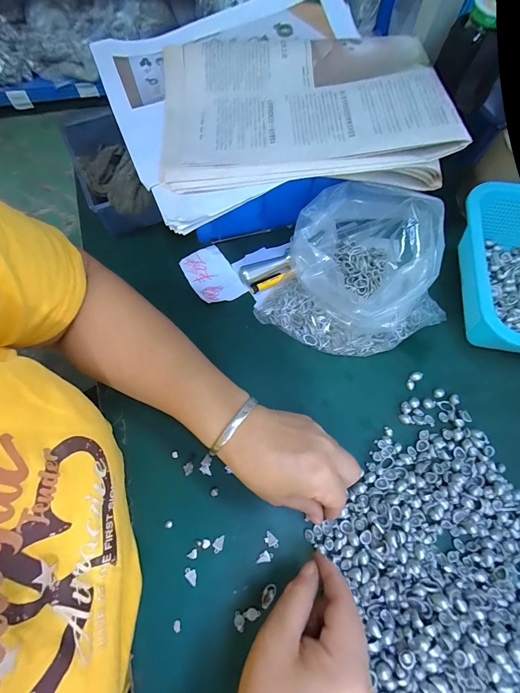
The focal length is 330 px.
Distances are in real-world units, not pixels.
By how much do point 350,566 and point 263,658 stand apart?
0.356ft

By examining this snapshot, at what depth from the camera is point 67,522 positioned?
181mm

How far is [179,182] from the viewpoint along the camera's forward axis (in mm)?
306

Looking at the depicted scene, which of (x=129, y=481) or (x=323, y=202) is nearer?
(x=129, y=481)

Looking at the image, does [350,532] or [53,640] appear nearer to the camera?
[53,640]

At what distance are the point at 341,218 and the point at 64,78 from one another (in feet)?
6.91

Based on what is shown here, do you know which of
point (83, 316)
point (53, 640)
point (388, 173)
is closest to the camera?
point (53, 640)

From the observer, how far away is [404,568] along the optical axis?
276 mm

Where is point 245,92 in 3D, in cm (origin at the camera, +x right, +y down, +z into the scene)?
(-1.5, -26.4, 34.1)

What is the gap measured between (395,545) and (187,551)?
17.6cm

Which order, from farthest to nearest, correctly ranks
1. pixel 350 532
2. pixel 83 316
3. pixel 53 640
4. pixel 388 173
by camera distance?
pixel 388 173 > pixel 350 532 > pixel 83 316 > pixel 53 640

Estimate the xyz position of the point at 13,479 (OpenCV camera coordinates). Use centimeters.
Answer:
(-11.6, 6.2, 15.4)

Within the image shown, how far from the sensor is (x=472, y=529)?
0.28 meters

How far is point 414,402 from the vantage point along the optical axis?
1.089ft

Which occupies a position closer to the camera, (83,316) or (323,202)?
(83,316)

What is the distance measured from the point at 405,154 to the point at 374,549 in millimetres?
350

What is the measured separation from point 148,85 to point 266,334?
0.31 meters

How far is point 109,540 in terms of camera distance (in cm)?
20.4

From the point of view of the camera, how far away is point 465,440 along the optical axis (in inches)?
12.52

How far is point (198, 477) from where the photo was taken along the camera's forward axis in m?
0.30

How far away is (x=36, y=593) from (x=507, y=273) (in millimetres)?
496

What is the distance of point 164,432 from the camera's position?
12.34 inches

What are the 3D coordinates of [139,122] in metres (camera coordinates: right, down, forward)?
(-0.128, -0.239, 0.350)
